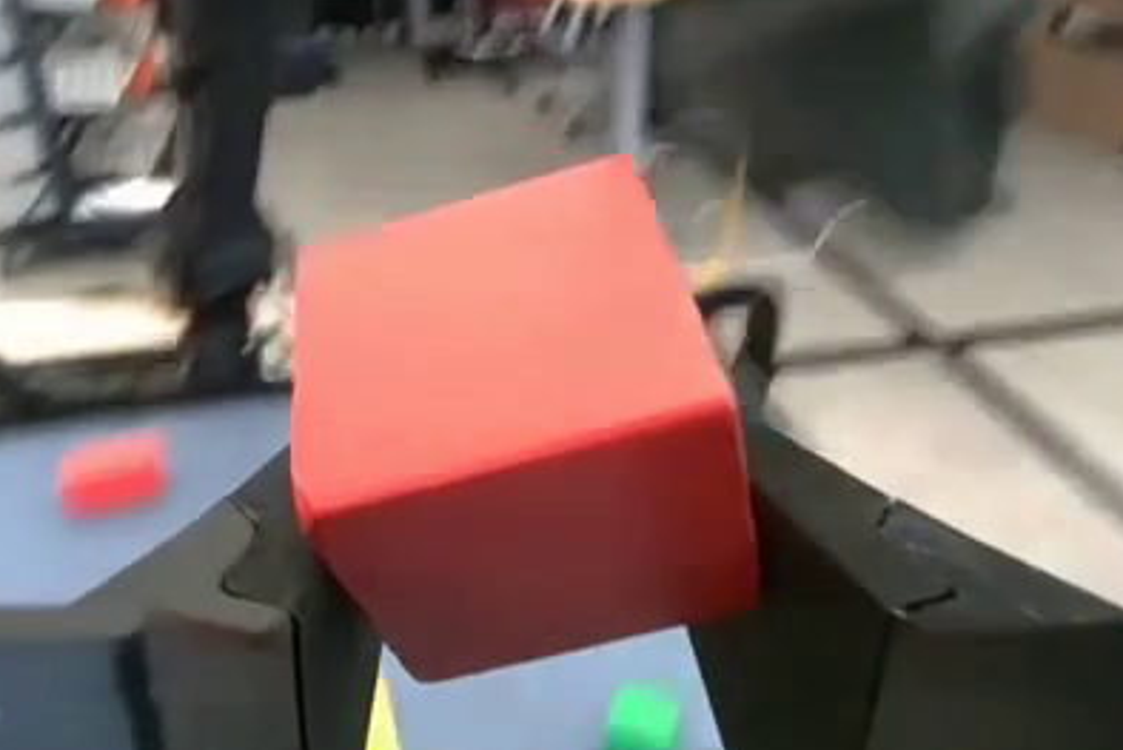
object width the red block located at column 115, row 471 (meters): 0.05
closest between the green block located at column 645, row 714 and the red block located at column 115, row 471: green block
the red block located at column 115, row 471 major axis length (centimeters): 7
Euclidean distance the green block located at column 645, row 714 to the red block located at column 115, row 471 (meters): 0.36
